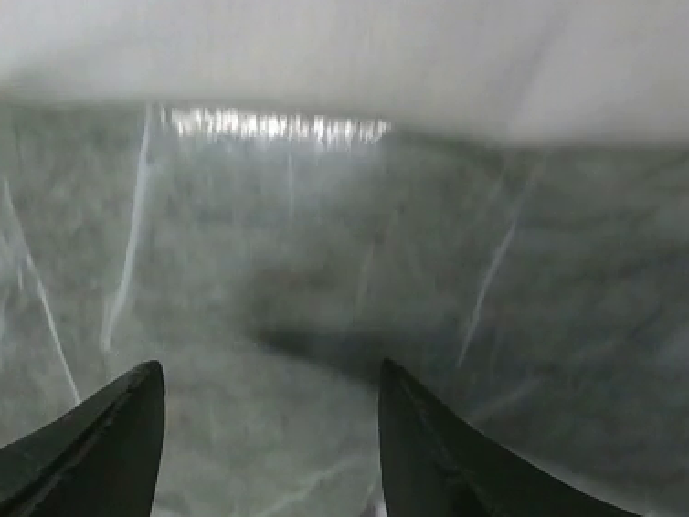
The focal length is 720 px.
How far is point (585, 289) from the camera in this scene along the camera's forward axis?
126 millimetres

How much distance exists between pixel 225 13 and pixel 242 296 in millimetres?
68

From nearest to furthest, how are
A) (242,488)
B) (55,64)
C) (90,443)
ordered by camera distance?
(90,443) → (55,64) → (242,488)

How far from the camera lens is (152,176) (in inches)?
6.03

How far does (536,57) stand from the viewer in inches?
4.06

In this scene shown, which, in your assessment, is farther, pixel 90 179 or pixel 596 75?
pixel 90 179

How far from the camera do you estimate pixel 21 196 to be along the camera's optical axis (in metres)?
0.171

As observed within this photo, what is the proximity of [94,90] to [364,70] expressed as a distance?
0.049 m

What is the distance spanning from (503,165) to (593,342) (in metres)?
0.036

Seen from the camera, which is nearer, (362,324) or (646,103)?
(646,103)

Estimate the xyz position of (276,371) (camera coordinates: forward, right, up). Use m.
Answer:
(0.162, -0.016, -0.026)

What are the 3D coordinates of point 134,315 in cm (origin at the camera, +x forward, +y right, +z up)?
(17.3, -5.2, -1.4)

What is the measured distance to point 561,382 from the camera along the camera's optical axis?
5.33 inches

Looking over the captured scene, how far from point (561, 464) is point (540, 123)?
71 millimetres

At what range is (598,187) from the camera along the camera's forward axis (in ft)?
0.389

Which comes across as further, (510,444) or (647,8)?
(510,444)

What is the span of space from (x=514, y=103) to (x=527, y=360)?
52 millimetres

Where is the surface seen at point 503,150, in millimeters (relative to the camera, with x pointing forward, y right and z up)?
(122, 26, 18)

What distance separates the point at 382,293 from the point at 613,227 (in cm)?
4.4

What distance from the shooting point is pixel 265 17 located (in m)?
0.106

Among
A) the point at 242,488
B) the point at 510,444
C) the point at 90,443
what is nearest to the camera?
the point at 90,443

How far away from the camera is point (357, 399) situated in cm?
15.6

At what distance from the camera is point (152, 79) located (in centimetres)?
11.7
